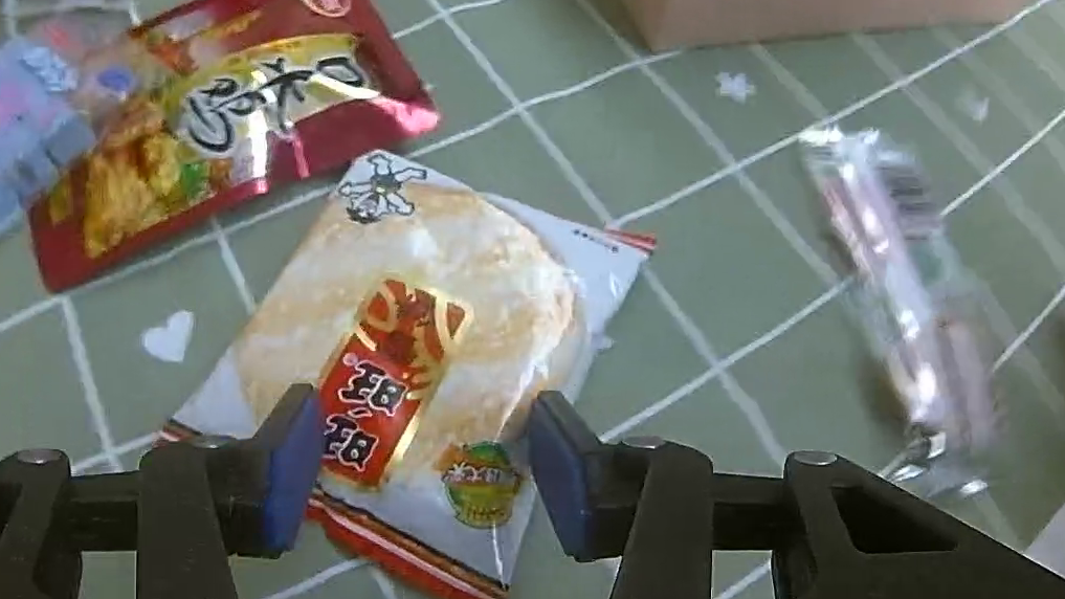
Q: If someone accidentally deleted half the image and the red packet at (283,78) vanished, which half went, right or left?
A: left
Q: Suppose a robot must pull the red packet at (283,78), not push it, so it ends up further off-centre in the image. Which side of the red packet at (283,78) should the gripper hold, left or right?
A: left
